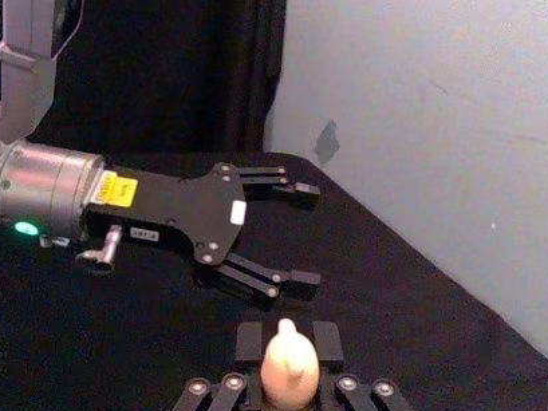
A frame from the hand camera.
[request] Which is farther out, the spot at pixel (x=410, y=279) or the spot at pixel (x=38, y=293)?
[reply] spot at pixel (x=410, y=279)
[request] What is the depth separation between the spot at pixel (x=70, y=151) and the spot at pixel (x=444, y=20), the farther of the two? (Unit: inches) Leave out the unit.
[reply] 8.8
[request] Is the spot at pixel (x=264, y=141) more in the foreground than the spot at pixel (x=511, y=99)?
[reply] no
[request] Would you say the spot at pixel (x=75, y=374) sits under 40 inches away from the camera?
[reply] yes
